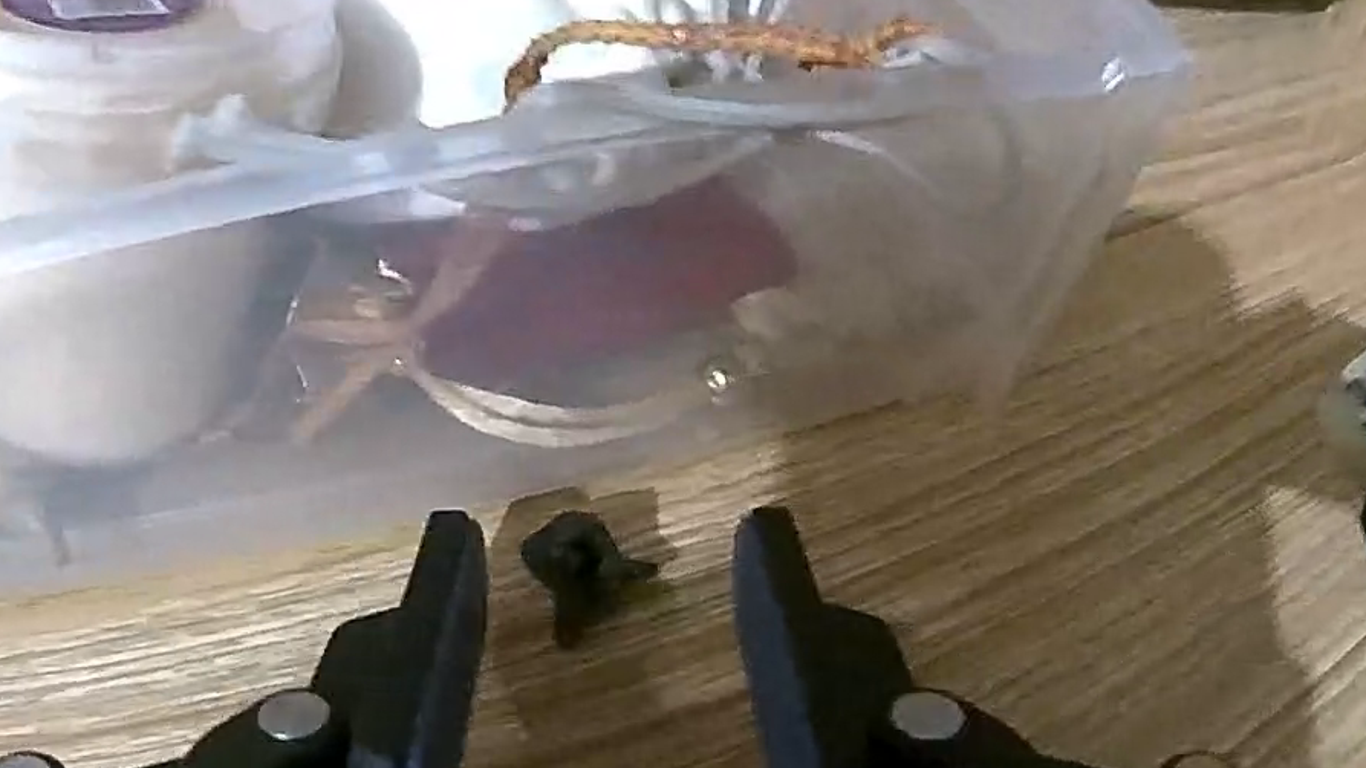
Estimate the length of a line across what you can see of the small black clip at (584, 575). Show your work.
Real size ≈ 1.6 cm
Edge pixels: (544, 524), (612, 610)
Size in the image = sqrt((612 - 544)^2 + (610 - 524)^2) = 110 px
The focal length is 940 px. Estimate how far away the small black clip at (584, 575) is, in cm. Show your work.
Distance from the camera = focal length * real size / size in the image = 940 * 1.6 / 110 = 13.7 cm
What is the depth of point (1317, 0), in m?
0.279
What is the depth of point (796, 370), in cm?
13.6
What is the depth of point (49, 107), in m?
0.084
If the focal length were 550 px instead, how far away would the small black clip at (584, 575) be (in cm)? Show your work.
Distance from the camera = focal length * real size / size in the image = 550 * 1.6 / 110 = 8.0 cm
